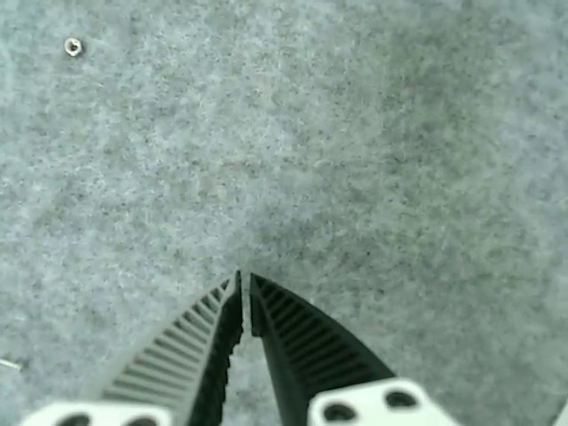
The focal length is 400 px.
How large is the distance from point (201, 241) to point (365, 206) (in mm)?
59

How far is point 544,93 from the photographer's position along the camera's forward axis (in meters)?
0.149

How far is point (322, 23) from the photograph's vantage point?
14.1 cm

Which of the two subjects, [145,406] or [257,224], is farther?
[257,224]

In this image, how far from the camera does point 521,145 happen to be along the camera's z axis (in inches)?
5.85

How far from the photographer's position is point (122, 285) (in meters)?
0.135

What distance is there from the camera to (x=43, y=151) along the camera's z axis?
0.133m

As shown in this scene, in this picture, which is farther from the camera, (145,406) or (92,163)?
(92,163)

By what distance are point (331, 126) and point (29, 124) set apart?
101mm

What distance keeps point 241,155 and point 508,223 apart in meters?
0.100

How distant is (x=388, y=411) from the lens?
0.070 m

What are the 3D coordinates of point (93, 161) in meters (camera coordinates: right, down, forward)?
(-0.063, -0.018, 0.134)

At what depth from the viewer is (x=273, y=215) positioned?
13.9 cm

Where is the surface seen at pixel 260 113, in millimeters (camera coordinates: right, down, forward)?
(-8, -35, 139)

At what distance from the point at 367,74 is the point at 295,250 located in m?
0.068

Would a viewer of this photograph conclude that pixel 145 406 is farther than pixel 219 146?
No

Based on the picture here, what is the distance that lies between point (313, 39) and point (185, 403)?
0.120 m

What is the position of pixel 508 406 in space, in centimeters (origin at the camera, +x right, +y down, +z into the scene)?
(8.3, 7.1, 14.7)

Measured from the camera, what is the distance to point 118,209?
0.135 metres

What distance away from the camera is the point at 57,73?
0.437ft
